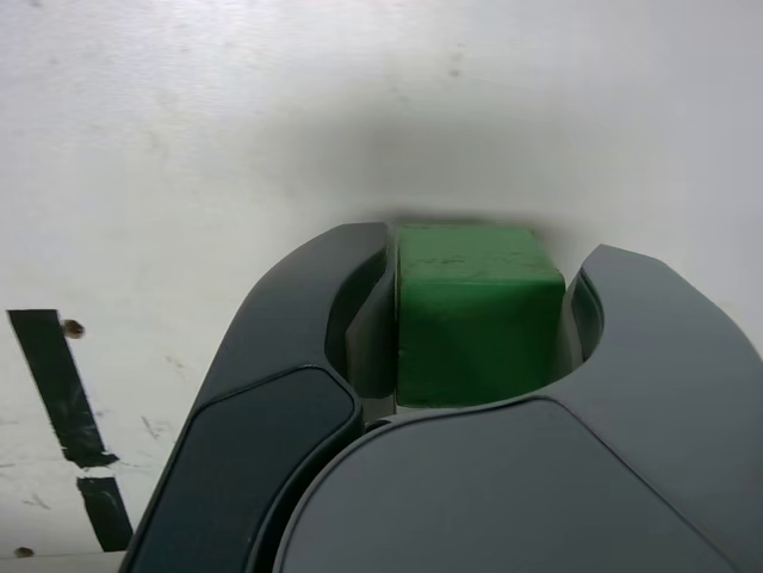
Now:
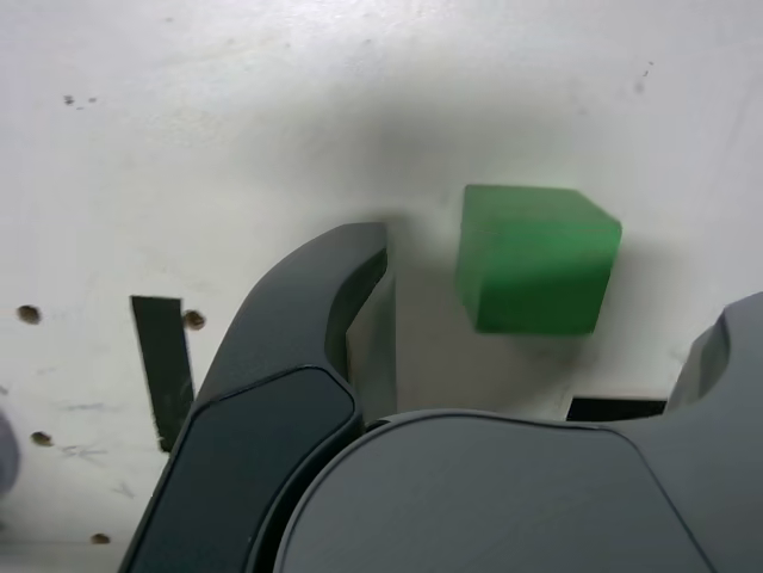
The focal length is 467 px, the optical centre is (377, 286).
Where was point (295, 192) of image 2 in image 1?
[140, 200]
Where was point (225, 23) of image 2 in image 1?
[42, 49]
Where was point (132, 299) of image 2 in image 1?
[9, 312]
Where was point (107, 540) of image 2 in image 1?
[32, 552]
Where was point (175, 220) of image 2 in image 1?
[35, 235]
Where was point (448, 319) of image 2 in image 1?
hidden
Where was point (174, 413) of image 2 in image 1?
[73, 421]
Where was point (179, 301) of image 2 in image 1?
[55, 312]
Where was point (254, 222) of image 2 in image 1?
[109, 231]
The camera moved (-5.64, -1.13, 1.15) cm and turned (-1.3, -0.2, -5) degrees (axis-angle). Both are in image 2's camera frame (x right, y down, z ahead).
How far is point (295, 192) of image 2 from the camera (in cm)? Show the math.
Match in image 1: (140, 200)
Lens distortion: small
Corrected for the turn = (140, 200) rotated by (1.3, 0.2, 5) degrees = (150, 169)
Disparity in x = 150 - 295 = -145 px
Pixels from centre = 150 - 377 = -227 px
Depth = (focal length · move right - pixels from centre · move ahead) / disparity = (467 · (-5.64) - (-227) · 1.15) / (-145) = (-2633.88 - (-261.05)) / (-145) = -2372.83 / (-145) = 16.4 cm
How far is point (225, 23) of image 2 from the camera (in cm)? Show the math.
Match in image 1: (42, 49)
Lens distortion: small
Corrected for the turn = (42, 49) rotated by (1.3, 0.2, 5) degrees = (63, 7)
Disparity in x = 63 - 225 = -162 px
Pixels from centre = 63 - 377 = -314 px
Depth = (focal length · move right - pixels from centre · move ahead) / disparity = (467 · (-5.64) - (-314) · 1.15) / (-162) = (-2633.88 - (-361.1)) / (-162) = -2272.78 / (-162) = 14.0 cm
